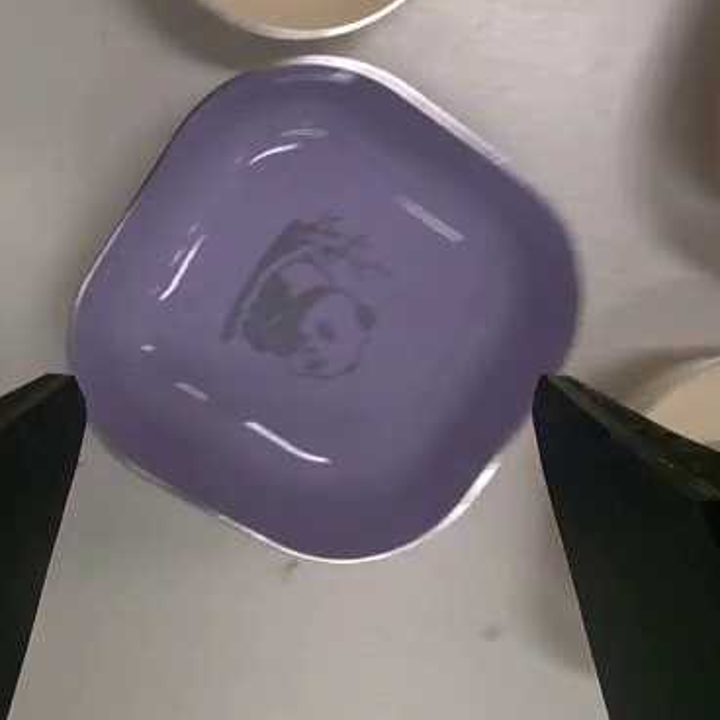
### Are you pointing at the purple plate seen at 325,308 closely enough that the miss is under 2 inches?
no

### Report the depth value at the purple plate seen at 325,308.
Its depth is about 11 inches.

